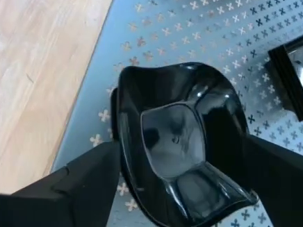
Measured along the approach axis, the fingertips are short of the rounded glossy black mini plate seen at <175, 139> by 0.6 inches.
